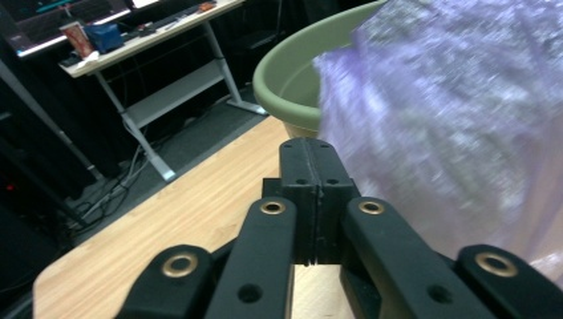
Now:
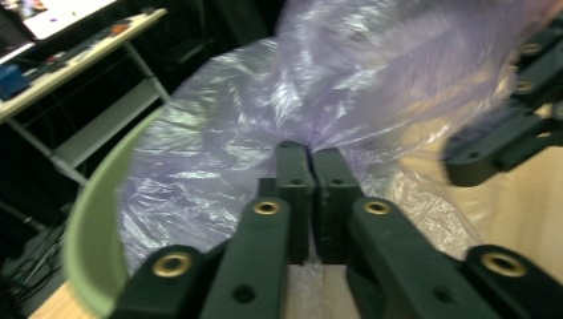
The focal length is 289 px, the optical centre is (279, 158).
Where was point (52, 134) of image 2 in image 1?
[126, 95]
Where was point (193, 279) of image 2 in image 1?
on the gripper
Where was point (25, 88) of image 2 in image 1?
[120, 46]
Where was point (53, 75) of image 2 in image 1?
[143, 38]
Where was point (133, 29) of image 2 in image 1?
[217, 9]
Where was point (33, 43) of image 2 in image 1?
[130, 10]
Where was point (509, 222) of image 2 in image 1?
out of view
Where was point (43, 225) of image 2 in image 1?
[102, 175]
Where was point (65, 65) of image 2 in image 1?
[155, 32]
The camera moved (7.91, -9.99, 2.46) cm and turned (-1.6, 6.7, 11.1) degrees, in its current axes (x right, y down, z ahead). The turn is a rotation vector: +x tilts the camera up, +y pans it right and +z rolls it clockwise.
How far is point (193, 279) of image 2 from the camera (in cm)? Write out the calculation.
In image 1: it moves with the camera, so can't triangulate
Depth ~ 5.6 cm
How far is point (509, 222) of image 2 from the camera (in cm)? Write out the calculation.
In image 1: out of view, so can't triangulate
Depth ~ 27.5 cm
